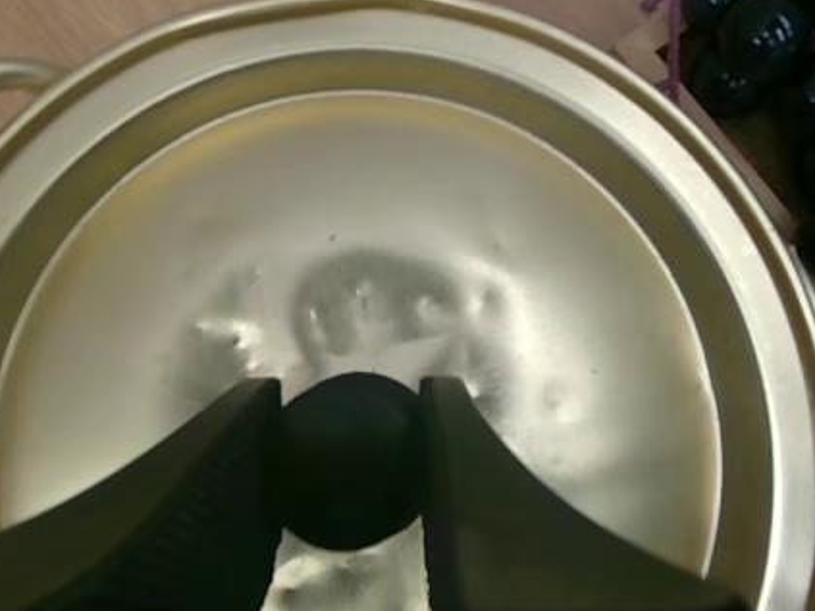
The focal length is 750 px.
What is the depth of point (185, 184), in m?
0.144
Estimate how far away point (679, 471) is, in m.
0.139
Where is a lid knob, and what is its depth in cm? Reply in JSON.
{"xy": [353, 488], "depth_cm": 11.4}
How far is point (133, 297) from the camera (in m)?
0.142
